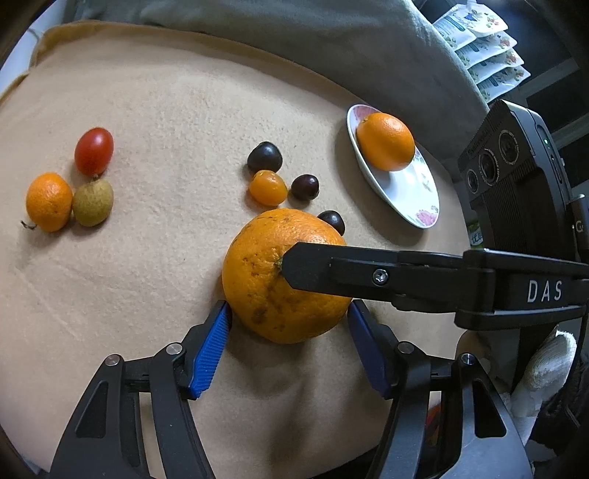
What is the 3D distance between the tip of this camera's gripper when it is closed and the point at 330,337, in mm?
58

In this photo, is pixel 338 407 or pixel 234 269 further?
pixel 338 407

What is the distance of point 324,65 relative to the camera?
8.55 inches

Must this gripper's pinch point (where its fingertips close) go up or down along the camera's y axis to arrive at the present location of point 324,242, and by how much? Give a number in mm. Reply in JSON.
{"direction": "up", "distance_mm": 36}

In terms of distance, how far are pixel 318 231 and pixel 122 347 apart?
0.129 m

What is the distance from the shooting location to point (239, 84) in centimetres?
19.1

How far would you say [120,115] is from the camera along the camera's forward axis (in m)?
0.123

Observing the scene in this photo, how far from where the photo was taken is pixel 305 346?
15.0 centimetres

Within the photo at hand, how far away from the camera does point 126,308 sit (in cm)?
10.2

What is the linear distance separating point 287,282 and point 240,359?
73mm

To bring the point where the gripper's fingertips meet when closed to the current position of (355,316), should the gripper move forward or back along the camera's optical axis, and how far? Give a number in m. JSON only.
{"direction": "back", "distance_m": 0.025}

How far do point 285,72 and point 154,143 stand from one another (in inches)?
7.69

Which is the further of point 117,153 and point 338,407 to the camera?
point 338,407

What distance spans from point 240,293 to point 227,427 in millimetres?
95

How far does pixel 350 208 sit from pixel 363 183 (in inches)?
1.84

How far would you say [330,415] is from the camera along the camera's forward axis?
14.1 centimetres

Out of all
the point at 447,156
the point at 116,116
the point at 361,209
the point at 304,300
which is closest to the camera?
the point at 304,300

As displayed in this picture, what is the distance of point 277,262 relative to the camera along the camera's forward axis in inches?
4.06

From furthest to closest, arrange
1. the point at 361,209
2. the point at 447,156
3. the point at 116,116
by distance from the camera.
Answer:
the point at 447,156
the point at 361,209
the point at 116,116

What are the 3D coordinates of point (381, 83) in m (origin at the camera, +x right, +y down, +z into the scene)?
(0.129, -0.227, 0.240)

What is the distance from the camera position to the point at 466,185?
0.128 m

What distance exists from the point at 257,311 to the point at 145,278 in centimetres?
7.1

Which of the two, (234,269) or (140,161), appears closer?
(234,269)

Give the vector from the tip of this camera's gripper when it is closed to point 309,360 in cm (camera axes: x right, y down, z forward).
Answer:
(1.4, 4.9, 1.8)

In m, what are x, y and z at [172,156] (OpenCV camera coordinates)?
(-0.086, -0.065, 0.141)

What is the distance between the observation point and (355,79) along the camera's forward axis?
9.32 inches

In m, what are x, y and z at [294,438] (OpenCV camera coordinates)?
(0.003, 0.142, 0.122)
